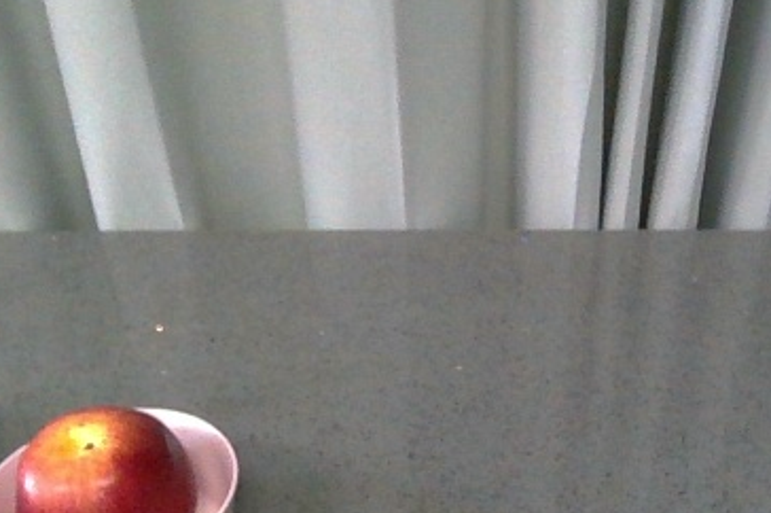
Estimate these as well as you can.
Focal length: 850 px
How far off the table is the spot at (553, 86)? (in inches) around 4.9 inches
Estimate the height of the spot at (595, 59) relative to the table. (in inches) around 5.8 inches
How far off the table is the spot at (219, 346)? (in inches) around 0.0 inches
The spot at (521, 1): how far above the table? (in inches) around 7.3 inches
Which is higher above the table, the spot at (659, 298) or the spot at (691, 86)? the spot at (691, 86)
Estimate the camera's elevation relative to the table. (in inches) around 11.7 inches
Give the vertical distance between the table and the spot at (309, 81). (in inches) around 5.1 inches
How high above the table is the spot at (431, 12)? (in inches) around 7.1 inches
